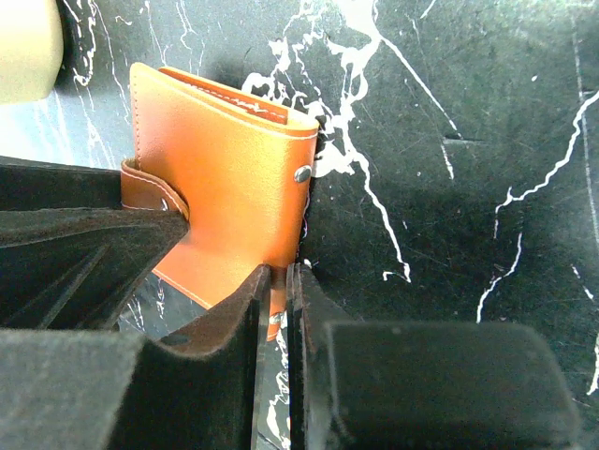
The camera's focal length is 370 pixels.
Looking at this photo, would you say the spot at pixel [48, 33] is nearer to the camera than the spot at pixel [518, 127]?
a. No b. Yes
a
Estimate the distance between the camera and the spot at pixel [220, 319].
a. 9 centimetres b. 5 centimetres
a
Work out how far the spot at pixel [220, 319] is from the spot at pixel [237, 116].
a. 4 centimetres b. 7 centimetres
b
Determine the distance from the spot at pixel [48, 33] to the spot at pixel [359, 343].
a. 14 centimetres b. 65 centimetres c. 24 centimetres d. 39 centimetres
c
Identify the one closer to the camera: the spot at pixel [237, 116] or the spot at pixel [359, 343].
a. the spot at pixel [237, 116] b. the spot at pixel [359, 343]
b
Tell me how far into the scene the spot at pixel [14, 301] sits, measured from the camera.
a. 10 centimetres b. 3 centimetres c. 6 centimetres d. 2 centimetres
a
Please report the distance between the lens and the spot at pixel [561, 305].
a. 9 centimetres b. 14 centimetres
a
